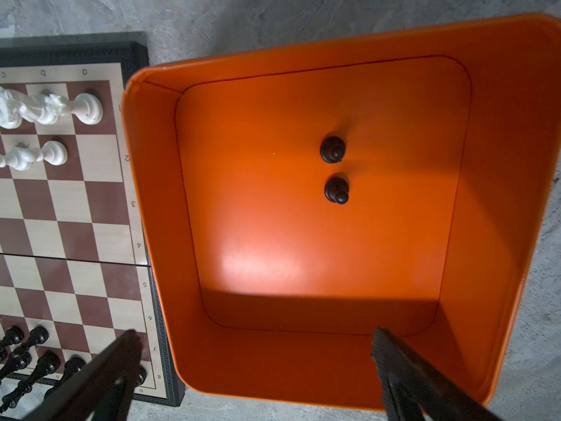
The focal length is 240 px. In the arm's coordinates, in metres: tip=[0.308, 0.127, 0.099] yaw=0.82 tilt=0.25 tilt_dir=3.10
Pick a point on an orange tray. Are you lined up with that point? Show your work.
Orange tray: pixel (284, 271)
Spot straight below the gripper: (271, 244)
Error right in the image ≈ 0.011 m
Error up in the image ≈ -0.020 m
Image right, in the arm's axes = (cos(yaw), sin(yaw)) = (cos(0.82), sin(0.82)) = (0.682, 0.731)
Image up, in the arm's axes = (-sin(yaw), cos(yaw)) = (-0.731, 0.682)
Move = error right × image right + error up × image up = 0.011 × (0.682, 0.731) + (-0.020) × (-0.731, 0.682) = (0.022, -0.006) m
Target = tip + move = (0.308, 0.127) + (0.022, -0.006) = (0.330, 0.121) m
Length of the move = √(0.022² + (-0.006)²) = 0.023 m
Lined up (within 0.02 m)? 0.023 ≥ 0.02, so no
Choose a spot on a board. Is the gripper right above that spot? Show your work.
Board: pixel (27, 250)
Spot straight below the gripper: (271, 244)
Error right in the image ≈ -0.206 m
Error up in the image ≈ -0.014 m
Image right, in the arm's axes = (cos(yaw), sin(yaw)) = (cos(0.82), sin(0.82)) = (0.682, 0.731)
Image up, in the arm's axes = (-sin(yaw), cos(yaw)) = (-0.731, 0.682)
Move = error right × image right + error up × image up = -0.206 × (0.682, 0.731) + (-0.014) × (-0.731, 0.682) = (-0.130, -0.160) m
Target = tip + move = (0.308, 0.127) + (-0.130, -0.160) = (0.178, -0.033) m
Length of the move = √((-0.130)² + (-0.160)²) = 0.206 m
Lined up (within 0.02 m)? 0.206 ≥ 0.02, so no
